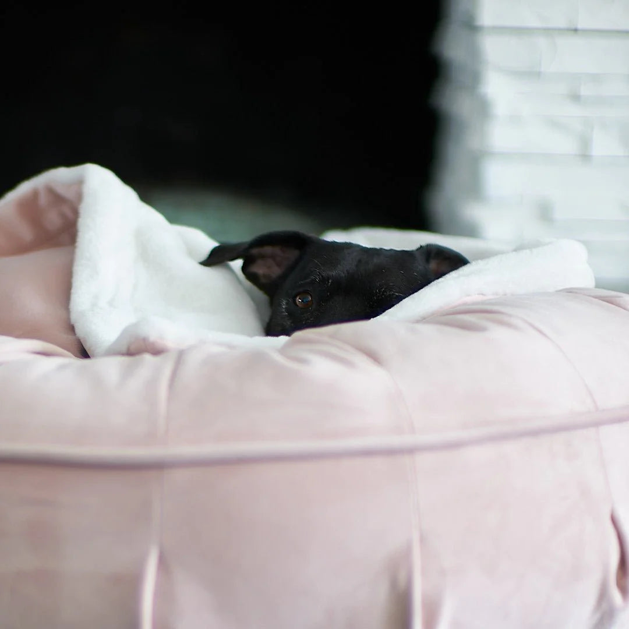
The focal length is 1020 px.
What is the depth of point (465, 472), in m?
0.57
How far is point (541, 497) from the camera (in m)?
0.58
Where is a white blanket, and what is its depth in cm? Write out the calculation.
Pixel: (229, 309)
Endpoints: (76, 269), (590, 278)
Span in the image = √((590 - 76)² + (278 - 269)²) = 514 px
Actual span ≈ 42.0 cm
Depth = focal length × actual span / span in the image = 1020 × 42.0 / 514 = 83.3 cm
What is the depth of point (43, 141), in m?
1.22
